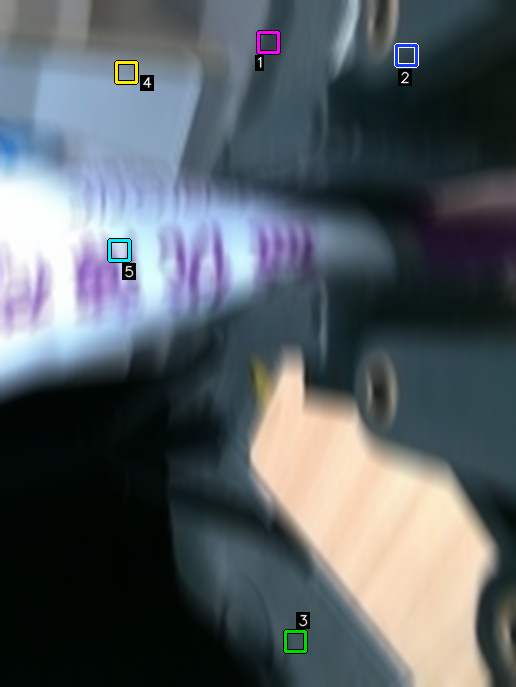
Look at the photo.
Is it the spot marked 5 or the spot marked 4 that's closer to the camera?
the spot marked 5
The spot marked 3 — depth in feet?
5 feet
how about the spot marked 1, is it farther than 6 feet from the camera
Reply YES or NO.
NO
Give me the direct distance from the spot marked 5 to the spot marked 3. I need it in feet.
6 feet
